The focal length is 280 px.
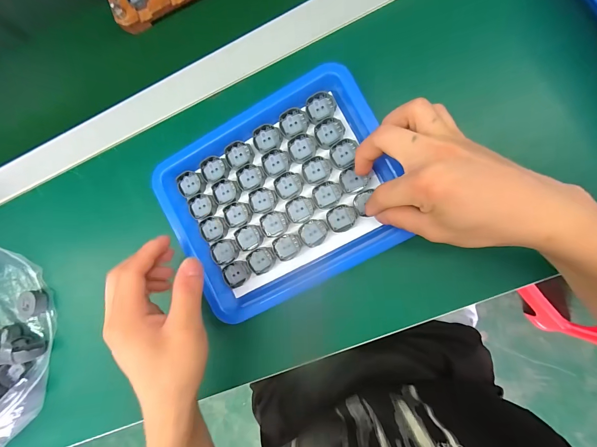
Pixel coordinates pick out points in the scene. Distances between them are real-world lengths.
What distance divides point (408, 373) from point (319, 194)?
261 mm

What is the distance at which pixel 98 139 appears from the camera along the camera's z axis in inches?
12.76

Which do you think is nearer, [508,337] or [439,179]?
[439,179]

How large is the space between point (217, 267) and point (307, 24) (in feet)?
0.849

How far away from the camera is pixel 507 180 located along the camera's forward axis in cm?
17.8

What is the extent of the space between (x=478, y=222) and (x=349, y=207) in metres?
0.113

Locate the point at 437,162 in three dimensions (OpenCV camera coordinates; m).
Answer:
(0.090, -0.039, 0.183)

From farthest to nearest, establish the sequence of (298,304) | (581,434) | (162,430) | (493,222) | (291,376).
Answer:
(581,434), (291,376), (298,304), (162,430), (493,222)

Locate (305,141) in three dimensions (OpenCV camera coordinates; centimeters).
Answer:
(0.6, -8.0, 27.6)

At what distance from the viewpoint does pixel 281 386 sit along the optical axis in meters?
0.383

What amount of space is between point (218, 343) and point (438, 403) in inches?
9.84

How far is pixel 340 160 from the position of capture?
27.1 cm

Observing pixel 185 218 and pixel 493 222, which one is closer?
pixel 493 222

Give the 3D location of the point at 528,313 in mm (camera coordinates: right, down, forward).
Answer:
(726, 286, 896)

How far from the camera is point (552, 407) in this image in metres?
0.885

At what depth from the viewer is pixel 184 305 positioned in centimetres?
21.3

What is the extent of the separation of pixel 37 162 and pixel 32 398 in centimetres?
26.6

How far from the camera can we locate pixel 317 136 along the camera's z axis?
0.899 feet

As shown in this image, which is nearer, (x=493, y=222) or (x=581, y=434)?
(x=493, y=222)

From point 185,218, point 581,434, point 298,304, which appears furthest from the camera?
point 581,434

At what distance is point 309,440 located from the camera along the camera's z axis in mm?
276

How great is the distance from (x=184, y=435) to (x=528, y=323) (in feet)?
3.578

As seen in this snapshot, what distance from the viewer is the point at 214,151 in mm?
290
